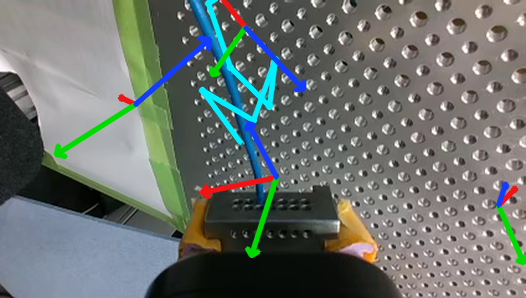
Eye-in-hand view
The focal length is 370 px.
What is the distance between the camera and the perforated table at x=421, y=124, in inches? 9.9
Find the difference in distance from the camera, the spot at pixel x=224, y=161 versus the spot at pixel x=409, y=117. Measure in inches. 5.3
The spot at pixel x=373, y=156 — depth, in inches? 11.4
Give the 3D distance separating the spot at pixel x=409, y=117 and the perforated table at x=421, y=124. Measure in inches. 0.4
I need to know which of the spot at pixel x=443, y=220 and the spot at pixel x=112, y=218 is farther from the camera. spot at pixel x=112, y=218
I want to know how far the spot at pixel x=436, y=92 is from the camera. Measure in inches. 9.3
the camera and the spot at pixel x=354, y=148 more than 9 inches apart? Yes.
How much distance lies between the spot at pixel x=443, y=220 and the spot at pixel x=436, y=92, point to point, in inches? 4.5
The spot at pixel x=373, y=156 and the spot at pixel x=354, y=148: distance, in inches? 0.6
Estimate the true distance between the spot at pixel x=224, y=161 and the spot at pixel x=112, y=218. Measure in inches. 33.1
